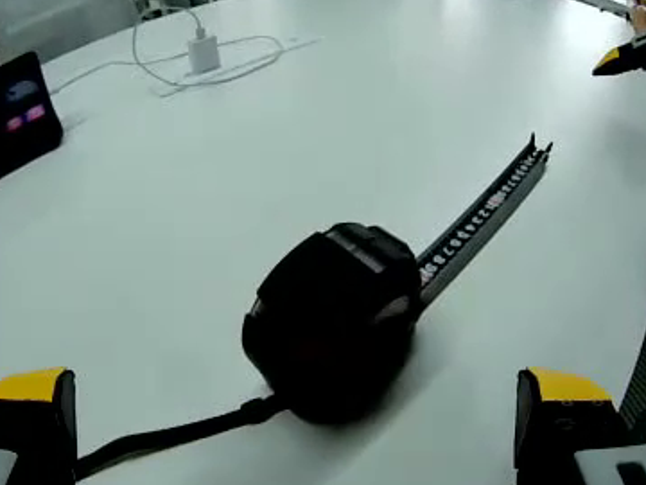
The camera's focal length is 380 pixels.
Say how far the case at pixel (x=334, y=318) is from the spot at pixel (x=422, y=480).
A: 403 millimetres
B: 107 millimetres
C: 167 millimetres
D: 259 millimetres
B

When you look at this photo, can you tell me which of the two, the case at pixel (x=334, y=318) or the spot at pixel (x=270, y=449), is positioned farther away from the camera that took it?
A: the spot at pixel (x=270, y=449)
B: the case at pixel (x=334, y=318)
A

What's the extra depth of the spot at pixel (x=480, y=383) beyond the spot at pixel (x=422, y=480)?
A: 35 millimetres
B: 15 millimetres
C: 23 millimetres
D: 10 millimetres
A

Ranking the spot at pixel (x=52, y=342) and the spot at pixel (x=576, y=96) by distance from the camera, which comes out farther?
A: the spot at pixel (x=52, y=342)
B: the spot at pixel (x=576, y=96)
B

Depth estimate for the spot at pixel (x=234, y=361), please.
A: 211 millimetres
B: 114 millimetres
A

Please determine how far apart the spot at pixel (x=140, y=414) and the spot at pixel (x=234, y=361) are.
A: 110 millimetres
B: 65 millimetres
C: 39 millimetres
B

